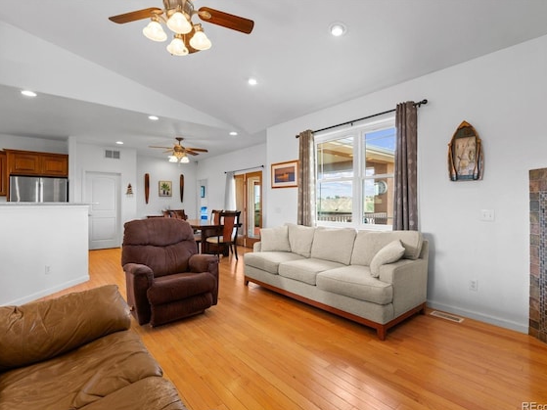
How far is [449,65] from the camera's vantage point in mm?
2967

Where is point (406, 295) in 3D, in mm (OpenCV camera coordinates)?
(1317, 893, 2674)

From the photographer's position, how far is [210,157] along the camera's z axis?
858 centimetres

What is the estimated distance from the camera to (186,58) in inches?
143

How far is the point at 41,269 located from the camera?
3.50 meters

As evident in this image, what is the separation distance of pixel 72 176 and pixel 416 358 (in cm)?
738

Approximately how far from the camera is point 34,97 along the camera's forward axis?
3.95m

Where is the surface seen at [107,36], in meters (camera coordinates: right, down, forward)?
(-2.14, -2.16, 3.47)

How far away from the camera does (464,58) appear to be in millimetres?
2843

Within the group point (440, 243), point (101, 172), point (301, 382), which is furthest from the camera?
point (101, 172)

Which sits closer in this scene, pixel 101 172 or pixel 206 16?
pixel 206 16

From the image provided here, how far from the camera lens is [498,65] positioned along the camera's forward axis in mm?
2695

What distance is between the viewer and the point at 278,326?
2716mm

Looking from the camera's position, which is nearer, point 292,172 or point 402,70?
point 402,70

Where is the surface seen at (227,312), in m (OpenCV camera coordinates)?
(-0.52, 1.22, 3.04)

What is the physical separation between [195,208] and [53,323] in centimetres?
805

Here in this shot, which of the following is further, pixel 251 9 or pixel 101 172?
pixel 101 172

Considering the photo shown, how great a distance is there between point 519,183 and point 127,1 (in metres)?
4.40

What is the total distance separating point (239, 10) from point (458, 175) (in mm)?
2886

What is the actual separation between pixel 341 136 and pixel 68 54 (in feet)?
13.7

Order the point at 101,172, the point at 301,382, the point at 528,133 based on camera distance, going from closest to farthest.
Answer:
the point at 301,382 < the point at 528,133 < the point at 101,172

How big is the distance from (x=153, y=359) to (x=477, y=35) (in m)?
3.66

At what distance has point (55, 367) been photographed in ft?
4.20
